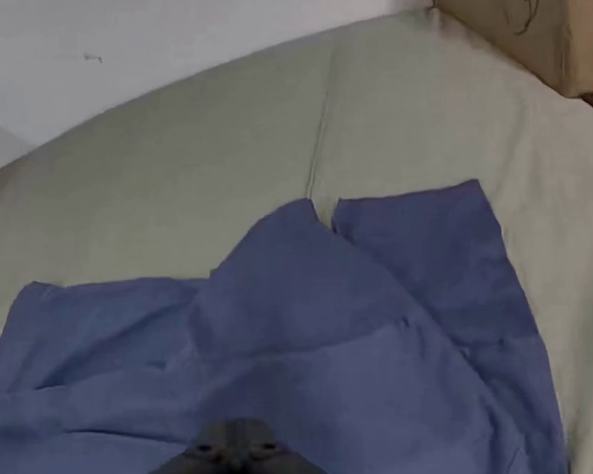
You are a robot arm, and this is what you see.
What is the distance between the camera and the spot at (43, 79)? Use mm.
966 millimetres
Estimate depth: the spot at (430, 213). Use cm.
40.3 centimetres
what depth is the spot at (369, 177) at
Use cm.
47.3 centimetres
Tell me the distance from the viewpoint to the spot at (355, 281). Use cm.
35.9 centimetres
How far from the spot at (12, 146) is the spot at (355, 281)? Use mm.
1287 millimetres
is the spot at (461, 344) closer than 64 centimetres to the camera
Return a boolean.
true
